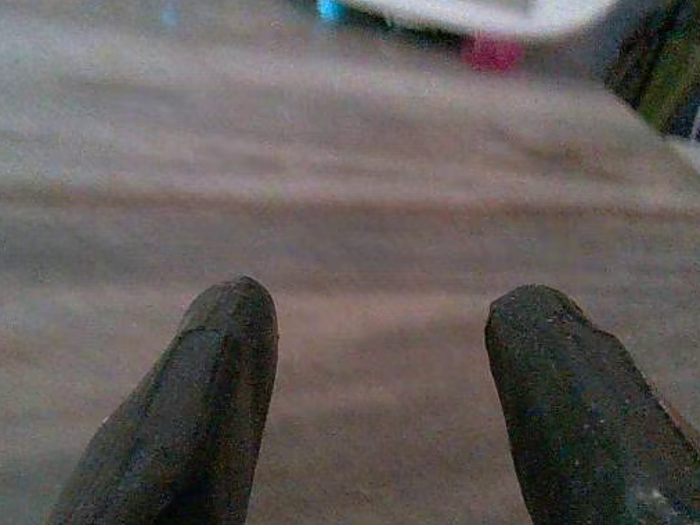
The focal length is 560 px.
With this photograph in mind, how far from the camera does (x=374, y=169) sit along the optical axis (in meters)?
0.21

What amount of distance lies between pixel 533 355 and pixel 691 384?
111 mm

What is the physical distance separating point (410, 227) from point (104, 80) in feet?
0.42

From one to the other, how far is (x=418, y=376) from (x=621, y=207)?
149 millimetres

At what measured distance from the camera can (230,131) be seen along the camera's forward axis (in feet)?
0.67

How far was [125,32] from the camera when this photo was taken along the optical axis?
0.24 meters

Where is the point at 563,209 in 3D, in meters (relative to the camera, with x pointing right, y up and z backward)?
(0.084, 0.021, -0.223)

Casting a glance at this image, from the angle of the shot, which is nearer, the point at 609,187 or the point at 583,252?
the point at 583,252

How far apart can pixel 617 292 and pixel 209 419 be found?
0.539 feet

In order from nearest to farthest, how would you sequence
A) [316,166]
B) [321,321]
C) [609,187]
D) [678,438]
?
[678,438] < [321,321] < [316,166] < [609,187]

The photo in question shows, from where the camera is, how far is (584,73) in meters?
0.37

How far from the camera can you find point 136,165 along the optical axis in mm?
174

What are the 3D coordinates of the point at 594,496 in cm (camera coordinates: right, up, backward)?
(2.8, -2.7, -6.3)

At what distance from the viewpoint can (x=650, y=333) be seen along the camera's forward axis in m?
0.18

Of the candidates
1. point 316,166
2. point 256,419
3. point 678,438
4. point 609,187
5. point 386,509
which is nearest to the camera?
point 678,438

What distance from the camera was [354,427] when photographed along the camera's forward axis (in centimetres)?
12.1

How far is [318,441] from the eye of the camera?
0.381ft

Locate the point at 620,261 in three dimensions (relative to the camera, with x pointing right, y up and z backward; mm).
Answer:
(98, 0, -204)

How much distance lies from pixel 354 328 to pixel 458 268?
0.05 meters

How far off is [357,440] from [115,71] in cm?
17.6

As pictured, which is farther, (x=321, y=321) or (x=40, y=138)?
(x=40, y=138)

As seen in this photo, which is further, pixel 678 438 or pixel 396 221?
pixel 396 221

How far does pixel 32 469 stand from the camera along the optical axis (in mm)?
98
